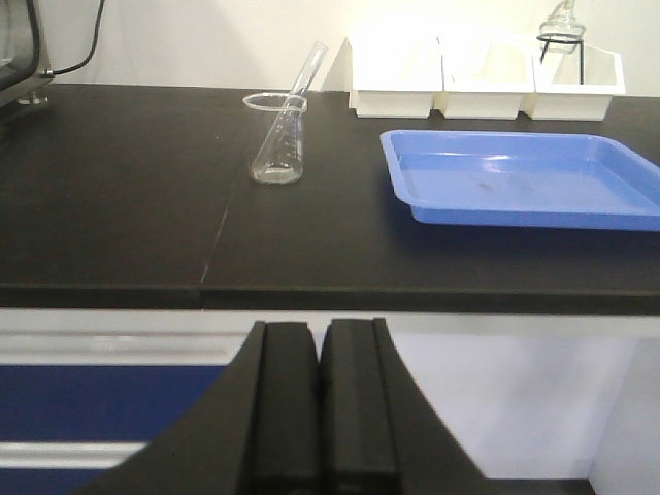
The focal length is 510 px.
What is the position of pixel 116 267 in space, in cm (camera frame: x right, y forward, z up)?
(-18.0, 45.6, -3.7)

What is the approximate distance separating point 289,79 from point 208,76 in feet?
0.556

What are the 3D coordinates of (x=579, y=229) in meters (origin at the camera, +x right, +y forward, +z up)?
(0.272, 0.534, -0.003)

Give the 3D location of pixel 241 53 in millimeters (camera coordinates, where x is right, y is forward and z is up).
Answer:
(-158, 1054, 358)

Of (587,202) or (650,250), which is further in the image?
(587,202)

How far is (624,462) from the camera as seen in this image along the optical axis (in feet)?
3.184

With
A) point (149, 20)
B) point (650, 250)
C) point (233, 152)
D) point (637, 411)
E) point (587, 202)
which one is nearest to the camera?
point (650, 250)

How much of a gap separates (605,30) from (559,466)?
0.912 m

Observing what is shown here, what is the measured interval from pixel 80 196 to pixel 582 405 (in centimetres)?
97.4

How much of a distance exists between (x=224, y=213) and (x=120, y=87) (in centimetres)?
65.5

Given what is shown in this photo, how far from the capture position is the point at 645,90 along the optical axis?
1.100 m

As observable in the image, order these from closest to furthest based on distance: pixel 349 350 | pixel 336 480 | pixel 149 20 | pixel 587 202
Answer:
1. pixel 336 480
2. pixel 349 350
3. pixel 587 202
4. pixel 149 20

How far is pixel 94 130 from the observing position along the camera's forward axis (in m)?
0.797

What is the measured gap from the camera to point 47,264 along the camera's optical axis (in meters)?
0.456

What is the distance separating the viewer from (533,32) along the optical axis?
1.046 metres

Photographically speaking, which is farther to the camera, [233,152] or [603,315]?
[233,152]

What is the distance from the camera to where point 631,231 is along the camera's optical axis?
20.95 inches

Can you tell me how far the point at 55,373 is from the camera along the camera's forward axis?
1.624 ft

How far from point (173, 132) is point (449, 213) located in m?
0.478

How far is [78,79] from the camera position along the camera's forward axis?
1.075 metres

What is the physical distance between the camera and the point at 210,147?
0.741 m

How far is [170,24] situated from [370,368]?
3.509 ft

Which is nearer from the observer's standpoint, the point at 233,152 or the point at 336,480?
the point at 336,480
